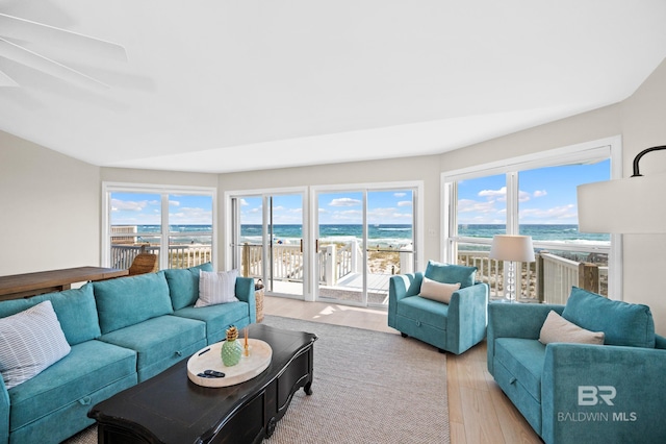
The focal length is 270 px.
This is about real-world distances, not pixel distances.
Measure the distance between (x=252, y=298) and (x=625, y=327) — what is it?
3.36 m

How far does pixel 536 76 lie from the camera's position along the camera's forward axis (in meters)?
1.94

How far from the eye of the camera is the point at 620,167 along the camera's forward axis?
2285mm

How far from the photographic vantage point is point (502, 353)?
220 cm

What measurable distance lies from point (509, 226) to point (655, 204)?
2.35 m

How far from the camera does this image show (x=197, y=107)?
260cm

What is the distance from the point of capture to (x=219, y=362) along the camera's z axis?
178 cm

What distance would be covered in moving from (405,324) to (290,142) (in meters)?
2.63

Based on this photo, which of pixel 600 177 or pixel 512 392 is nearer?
pixel 512 392

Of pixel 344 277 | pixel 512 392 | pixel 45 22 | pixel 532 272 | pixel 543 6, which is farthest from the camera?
pixel 344 277

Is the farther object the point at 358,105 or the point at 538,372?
the point at 358,105

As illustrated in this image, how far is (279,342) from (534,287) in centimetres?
290

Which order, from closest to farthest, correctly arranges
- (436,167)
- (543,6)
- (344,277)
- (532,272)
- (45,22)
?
(543,6) → (45,22) → (532,272) → (436,167) → (344,277)

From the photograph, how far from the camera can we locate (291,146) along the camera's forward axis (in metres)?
3.64

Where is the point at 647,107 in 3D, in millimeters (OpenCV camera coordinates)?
(2302, -833, 2004)

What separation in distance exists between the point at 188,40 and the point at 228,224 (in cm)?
415

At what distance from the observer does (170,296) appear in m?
3.05

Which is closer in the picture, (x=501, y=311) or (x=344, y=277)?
(x=501, y=311)

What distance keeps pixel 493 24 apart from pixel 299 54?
1158mm

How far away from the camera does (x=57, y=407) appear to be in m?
1.63

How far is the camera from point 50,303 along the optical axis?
2.01m

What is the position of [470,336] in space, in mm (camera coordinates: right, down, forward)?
(1463, 1209, 2906)

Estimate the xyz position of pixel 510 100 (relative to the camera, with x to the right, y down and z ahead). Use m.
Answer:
(1.47, -1.00, 2.27)
